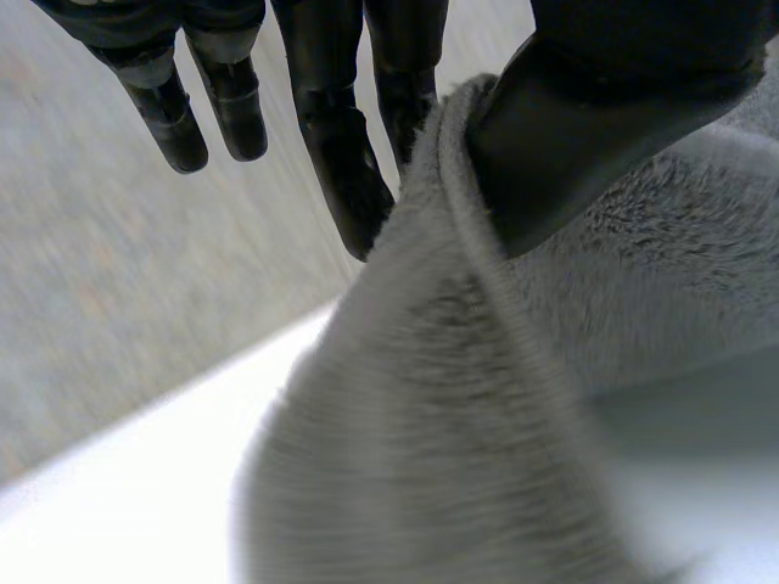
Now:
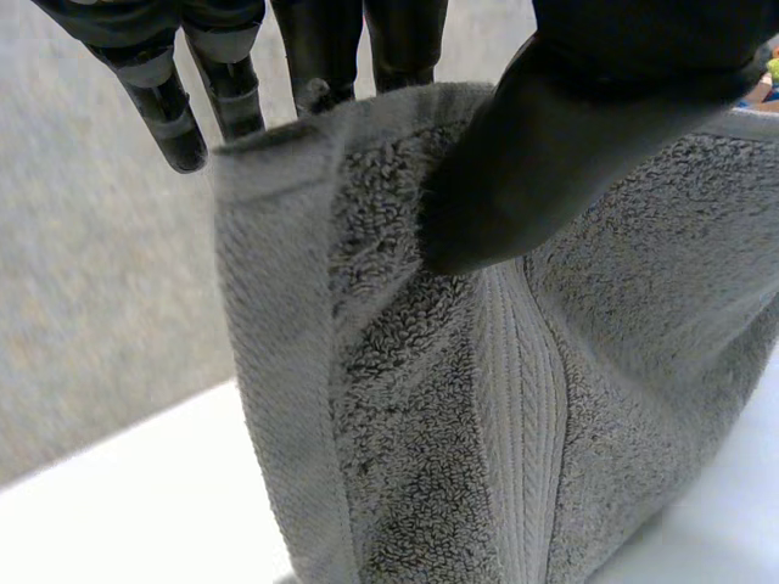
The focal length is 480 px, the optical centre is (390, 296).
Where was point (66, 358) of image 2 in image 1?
[137, 303]
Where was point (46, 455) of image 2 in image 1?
[133, 403]
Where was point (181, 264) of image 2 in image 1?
[242, 194]
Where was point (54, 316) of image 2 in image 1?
[119, 259]
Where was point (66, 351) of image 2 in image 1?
[136, 295]
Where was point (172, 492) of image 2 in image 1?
[253, 428]
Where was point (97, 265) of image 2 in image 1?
[155, 202]
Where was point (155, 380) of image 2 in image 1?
[229, 321]
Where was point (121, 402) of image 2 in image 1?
[198, 346]
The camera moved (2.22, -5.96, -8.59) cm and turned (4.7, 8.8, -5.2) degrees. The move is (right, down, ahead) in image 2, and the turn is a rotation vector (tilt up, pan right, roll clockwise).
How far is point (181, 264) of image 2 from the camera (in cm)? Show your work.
In image 1: (242, 194)
Lens distortion: small
With the camera's turn undone = (242, 194) rotated by (-4.7, -8.8, 5.2) degrees = (169, 213)
Disparity in y = 213 - 264 = -51 px
Pixels from centre = 213 - 296 = -83 px
Depth = (focal length × move down - pixels from centre × move ahead) / disparity = (480 × (-5.96) - (-83) × (-8.59)) / (-51) = (-2860.8 - 712.97) / (-51) = -3573.77 / (-51) = 70.1 cm
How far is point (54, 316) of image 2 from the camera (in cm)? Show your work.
In image 1: (119, 259)
Lens distortion: small
With the camera's turn undone = (119, 259) rotated by (-4.7, -8.8, 5.2) degrees = (17, 266)
Disparity in y = 266 - 316 = -50 px
Pixels from centre = 266 - 296 = -30 px
Depth = (focal length × move down - pixels from centre × move ahead) / disparity = (480 × (-5.96) - (-30) × (-8.59)) / (-50) = (-2860.8 - 257.7) / (-50) = -3118.5 / (-50) = 62.4 cm
